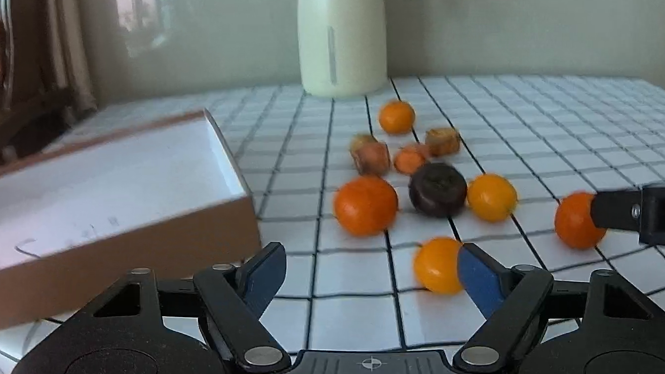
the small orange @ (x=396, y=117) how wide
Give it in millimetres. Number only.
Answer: 41
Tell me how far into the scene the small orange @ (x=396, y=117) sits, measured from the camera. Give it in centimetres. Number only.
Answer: 38.8
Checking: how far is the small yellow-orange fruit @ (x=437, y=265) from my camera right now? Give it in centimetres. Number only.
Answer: 18.5
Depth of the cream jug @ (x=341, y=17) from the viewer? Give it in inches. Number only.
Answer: 18.7
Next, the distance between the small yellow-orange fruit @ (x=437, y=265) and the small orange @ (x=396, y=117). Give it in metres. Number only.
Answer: 0.227
